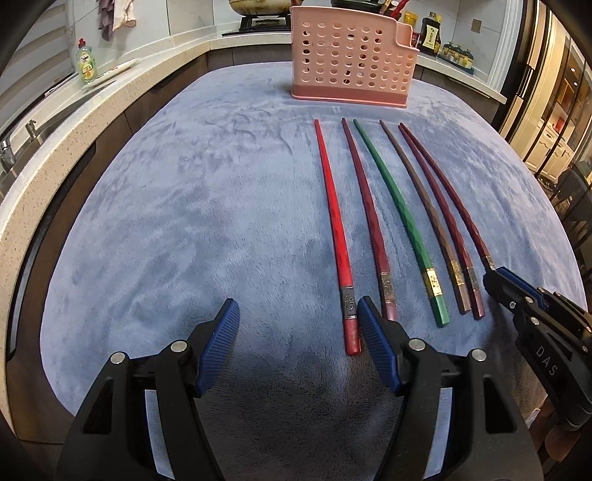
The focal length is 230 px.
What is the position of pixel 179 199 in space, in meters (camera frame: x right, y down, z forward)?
(-0.097, -0.033, 0.169)

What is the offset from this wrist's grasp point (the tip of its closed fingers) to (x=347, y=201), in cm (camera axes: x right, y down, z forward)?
(3.9, -6.5, 4.0)

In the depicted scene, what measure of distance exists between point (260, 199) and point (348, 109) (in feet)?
0.641

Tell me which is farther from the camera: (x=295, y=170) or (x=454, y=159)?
(x=454, y=159)

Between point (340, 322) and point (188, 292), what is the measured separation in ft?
0.303

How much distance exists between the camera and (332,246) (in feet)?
0.485

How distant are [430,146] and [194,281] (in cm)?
28.1

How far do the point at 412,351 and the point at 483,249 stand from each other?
5.49 inches

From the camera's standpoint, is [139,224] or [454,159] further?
[454,159]

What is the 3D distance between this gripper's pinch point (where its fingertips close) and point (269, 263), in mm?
27

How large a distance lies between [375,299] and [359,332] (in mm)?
24

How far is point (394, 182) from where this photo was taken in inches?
7.06

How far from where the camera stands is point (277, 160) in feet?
0.644

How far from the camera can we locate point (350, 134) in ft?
0.727

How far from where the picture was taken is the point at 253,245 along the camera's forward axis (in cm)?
14.7

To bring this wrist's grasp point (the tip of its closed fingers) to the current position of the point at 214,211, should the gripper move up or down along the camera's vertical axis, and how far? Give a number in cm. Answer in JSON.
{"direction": "up", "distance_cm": 5.7}

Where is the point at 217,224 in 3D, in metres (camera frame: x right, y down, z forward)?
(-0.057, -0.011, 0.156)

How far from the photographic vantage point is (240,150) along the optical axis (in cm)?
20.6

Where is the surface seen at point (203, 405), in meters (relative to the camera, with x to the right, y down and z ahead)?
(-0.050, 0.089, 0.091)

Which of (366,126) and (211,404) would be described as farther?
(366,126)

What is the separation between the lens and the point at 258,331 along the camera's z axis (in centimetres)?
11.7

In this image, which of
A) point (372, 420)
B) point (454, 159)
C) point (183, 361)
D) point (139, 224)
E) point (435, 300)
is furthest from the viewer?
point (454, 159)

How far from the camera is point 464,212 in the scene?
0.164 m

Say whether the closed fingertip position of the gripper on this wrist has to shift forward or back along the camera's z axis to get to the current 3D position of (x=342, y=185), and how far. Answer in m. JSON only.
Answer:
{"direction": "forward", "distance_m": 0.048}

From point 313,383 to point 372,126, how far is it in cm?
26.5

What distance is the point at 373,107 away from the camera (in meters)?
0.273

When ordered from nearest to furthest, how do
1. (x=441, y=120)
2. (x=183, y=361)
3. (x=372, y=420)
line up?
1. (x=183, y=361)
2. (x=372, y=420)
3. (x=441, y=120)
